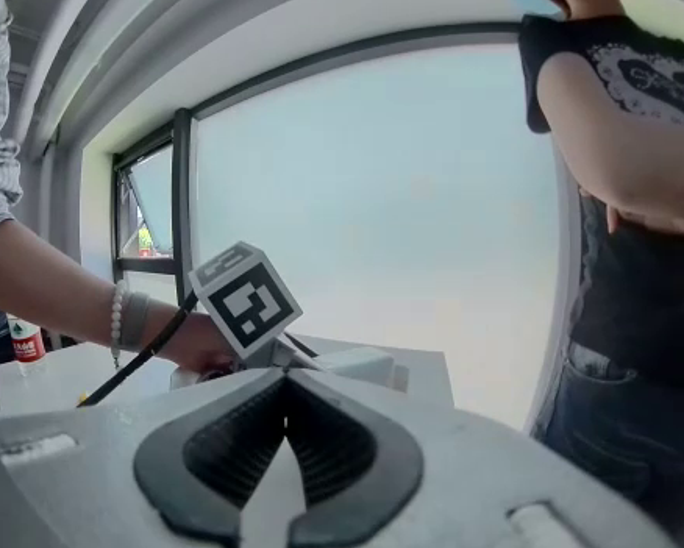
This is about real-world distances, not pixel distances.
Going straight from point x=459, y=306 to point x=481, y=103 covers 29 inches.
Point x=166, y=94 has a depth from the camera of 29 inches.
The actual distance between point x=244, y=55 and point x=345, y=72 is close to 17 inches.
